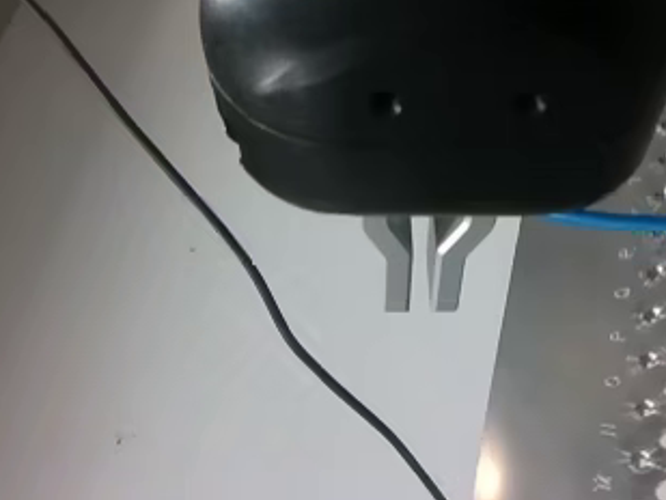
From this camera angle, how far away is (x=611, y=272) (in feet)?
0.93

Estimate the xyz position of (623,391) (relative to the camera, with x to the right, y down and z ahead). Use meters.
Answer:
(0.117, 0.057, 0.257)

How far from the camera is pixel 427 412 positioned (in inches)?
12.18

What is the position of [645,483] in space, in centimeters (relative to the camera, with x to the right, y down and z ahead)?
(11.7, 8.8, 23.8)

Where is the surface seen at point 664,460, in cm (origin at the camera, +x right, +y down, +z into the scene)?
(12.5, 7.9, 23.9)

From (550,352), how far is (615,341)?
0.03 metres

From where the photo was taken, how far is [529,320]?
28.9cm

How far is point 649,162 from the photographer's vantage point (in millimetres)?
300

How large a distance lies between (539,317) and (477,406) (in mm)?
50

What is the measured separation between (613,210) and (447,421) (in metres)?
0.12

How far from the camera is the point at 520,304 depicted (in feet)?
0.97

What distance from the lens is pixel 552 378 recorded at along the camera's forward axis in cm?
27.2

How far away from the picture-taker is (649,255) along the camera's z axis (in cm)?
27.9

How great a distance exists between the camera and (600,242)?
0.959 ft

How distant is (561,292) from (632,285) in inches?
1.17

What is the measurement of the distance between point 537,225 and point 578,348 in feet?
0.22

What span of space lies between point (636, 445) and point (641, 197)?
113mm

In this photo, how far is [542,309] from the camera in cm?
29.0
